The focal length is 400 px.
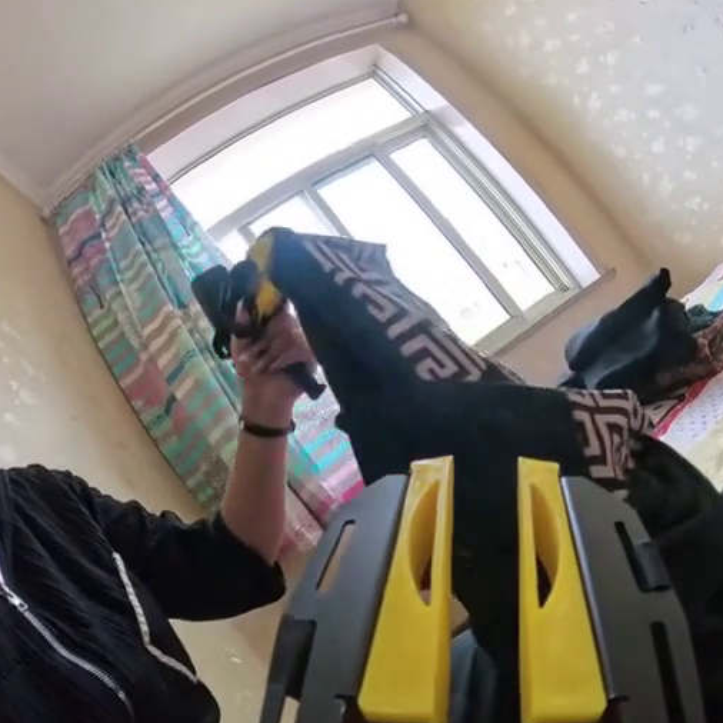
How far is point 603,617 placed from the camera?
2.05 inches

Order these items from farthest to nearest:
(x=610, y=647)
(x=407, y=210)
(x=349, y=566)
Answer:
(x=407, y=210), (x=349, y=566), (x=610, y=647)

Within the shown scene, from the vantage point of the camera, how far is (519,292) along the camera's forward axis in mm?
1976

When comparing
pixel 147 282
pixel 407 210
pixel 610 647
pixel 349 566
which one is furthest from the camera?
pixel 407 210

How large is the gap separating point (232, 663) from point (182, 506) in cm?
64.9

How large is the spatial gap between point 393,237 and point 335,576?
81.77 inches

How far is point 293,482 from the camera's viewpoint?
1.32 meters

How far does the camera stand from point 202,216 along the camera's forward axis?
2126 millimetres

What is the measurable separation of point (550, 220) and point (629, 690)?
7.084 ft

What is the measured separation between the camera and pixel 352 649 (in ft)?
0.19

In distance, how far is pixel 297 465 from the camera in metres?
1.36

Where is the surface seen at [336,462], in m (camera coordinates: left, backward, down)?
(0.098, -1.452, 0.359)

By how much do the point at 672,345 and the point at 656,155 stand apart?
53.20 inches

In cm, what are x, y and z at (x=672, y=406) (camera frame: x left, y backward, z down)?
(-52.7, -54.8, 4.8)

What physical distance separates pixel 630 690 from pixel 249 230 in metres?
2.23

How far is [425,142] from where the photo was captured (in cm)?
221.0

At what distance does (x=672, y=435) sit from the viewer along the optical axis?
0.47 meters

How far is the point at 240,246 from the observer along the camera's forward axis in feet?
6.68

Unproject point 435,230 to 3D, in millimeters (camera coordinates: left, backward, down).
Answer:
(-345, -2042, -679)

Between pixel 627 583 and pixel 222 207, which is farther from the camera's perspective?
pixel 222 207

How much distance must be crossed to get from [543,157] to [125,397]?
228.0 centimetres

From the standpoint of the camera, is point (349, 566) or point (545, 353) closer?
point (349, 566)

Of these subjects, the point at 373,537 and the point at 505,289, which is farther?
the point at 505,289
